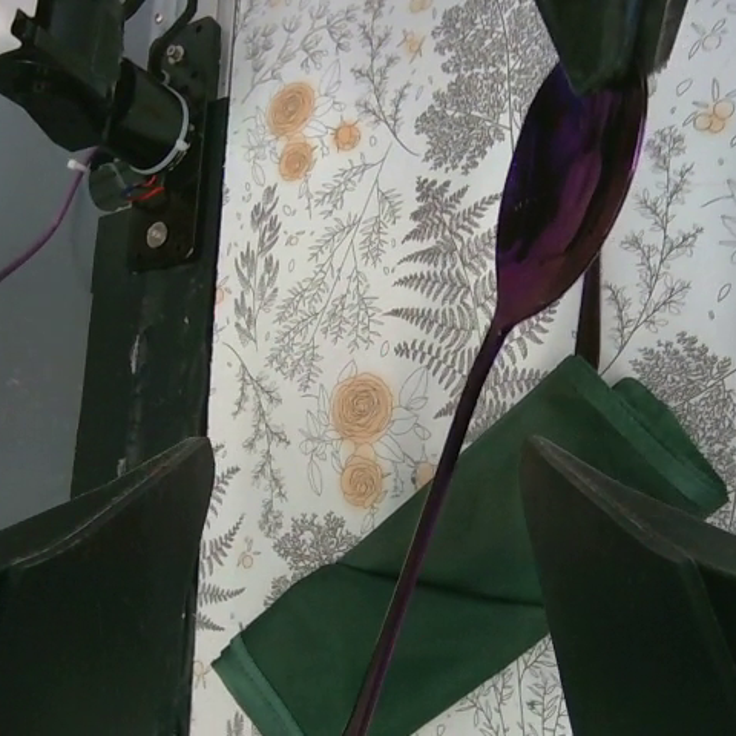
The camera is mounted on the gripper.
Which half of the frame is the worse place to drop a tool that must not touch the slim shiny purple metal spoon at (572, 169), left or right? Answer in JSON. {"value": "right"}
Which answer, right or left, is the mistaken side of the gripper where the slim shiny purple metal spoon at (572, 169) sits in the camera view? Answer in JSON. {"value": "left"}
